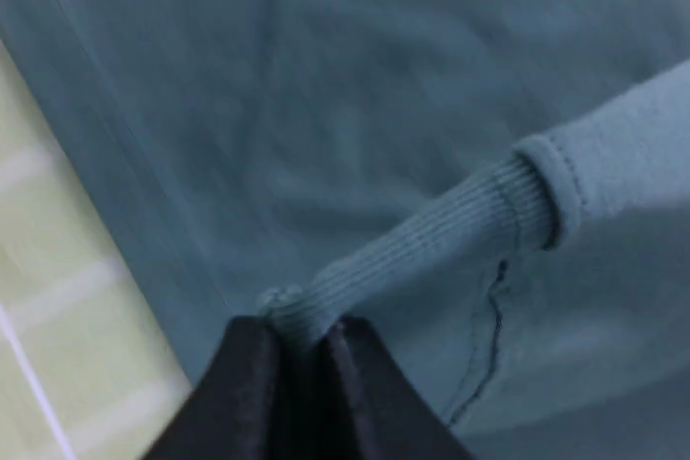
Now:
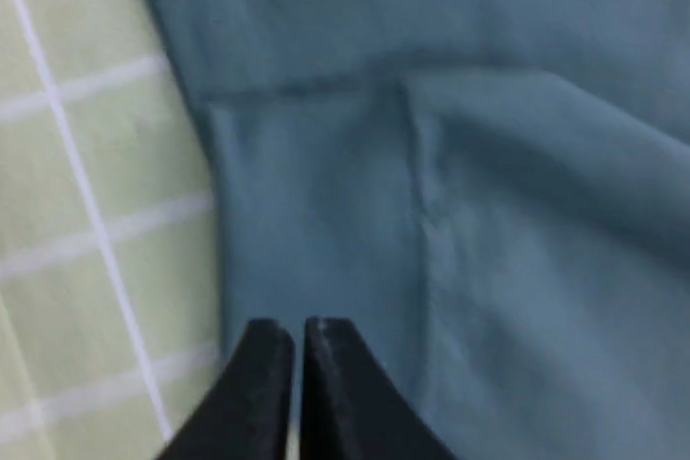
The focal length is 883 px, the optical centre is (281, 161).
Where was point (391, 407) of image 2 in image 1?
on the gripper
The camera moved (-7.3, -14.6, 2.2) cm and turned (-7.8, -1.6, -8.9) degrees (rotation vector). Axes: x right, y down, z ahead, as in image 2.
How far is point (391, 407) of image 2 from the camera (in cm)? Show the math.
Same point in image 1: it moves with the camera, so can't triangulate
Depth by eye ≈ 9.1 cm
